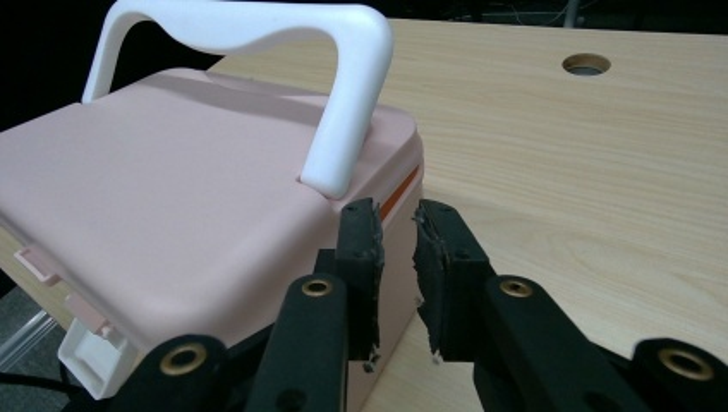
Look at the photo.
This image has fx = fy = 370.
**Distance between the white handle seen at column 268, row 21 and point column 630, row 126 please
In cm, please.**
35.1 centimetres

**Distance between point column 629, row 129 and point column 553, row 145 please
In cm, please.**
7.1 centimetres

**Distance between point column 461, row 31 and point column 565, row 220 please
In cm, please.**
35.7 centimetres

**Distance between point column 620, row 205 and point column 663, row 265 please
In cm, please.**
5.8 centimetres

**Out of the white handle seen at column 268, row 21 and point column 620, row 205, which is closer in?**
the white handle seen at column 268, row 21

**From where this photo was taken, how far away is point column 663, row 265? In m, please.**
0.262 metres

